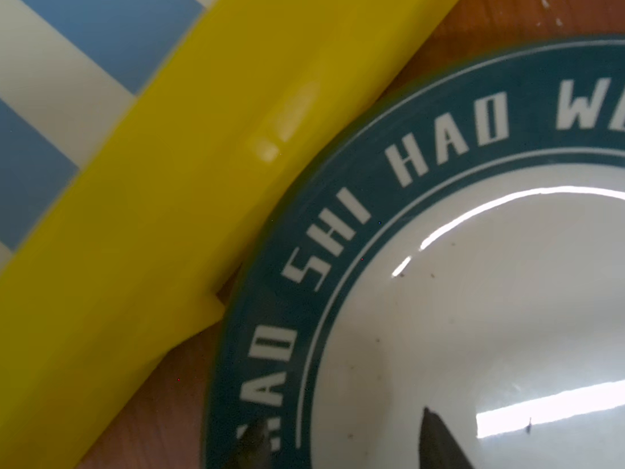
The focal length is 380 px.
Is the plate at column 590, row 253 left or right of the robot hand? Right
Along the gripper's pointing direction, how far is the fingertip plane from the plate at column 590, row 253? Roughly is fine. 3 centimeters
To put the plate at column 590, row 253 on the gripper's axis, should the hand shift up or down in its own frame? Up
